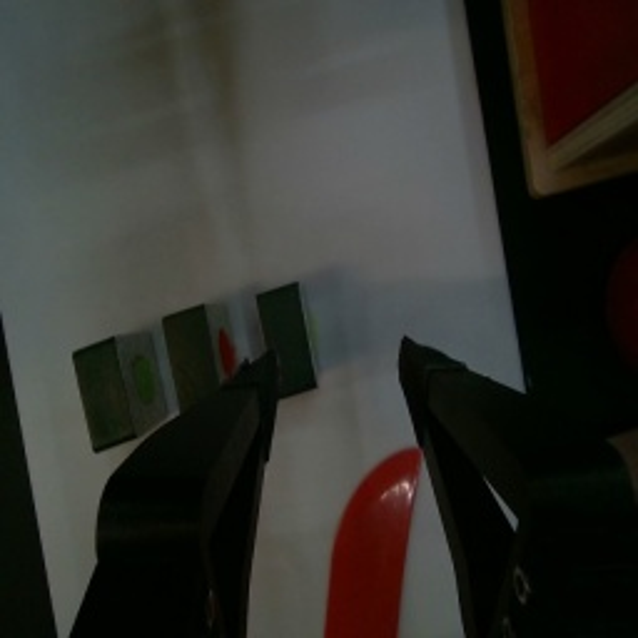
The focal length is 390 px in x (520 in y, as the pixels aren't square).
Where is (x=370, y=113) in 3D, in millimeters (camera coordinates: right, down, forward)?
(25, -81, 203)

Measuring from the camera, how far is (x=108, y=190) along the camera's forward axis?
0.207 m

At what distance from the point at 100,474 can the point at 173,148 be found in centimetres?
13.7

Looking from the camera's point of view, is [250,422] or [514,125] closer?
[250,422]

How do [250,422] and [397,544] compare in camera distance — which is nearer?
[250,422]

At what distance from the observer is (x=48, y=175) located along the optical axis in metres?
0.208

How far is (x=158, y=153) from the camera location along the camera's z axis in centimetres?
20.6

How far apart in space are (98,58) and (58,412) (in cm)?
14.5

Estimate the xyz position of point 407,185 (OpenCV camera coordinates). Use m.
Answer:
(0.045, -0.052, 0.203)

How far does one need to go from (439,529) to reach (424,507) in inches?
0.47

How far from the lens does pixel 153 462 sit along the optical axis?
79mm

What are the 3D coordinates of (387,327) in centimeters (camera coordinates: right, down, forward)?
(3.4, 0.3, 20.4)

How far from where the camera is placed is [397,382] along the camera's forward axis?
0.204 m

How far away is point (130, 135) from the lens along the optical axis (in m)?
0.207

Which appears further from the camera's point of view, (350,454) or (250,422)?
(350,454)

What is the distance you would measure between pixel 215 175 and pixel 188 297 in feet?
0.166

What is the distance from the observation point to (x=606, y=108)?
15.6 cm

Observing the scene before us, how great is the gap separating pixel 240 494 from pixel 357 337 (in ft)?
0.350

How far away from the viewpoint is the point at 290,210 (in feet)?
0.672

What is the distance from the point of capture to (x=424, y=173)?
0.203m

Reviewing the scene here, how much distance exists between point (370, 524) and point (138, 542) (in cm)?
15.6
